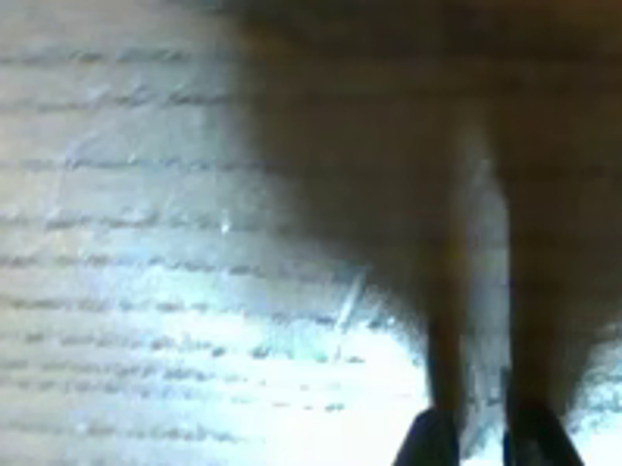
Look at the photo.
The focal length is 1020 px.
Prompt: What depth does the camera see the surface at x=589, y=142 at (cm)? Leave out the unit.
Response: 8.2

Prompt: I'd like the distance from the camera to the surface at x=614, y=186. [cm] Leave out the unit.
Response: 8.4

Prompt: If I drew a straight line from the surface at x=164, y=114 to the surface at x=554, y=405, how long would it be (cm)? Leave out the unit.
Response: 4.5

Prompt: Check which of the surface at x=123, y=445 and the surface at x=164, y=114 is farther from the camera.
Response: surface at x=123, y=445

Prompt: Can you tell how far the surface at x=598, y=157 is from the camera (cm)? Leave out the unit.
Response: 8.3

